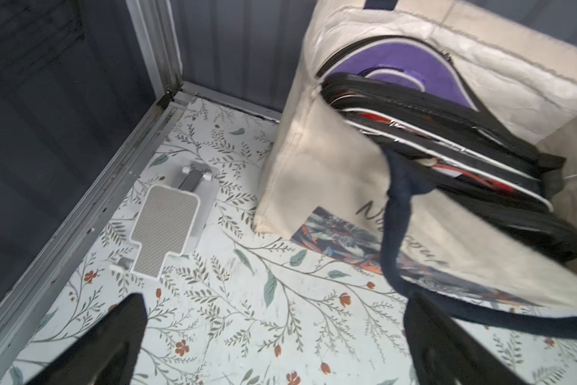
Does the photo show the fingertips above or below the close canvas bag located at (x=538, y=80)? The fingertips appear below the close canvas bag located at (x=538, y=80) in the photo.
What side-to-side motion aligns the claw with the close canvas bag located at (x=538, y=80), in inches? Close to 11in right.
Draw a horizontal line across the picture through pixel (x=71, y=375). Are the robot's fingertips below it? No.
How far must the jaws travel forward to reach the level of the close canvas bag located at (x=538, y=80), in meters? Approximately 0.21m.
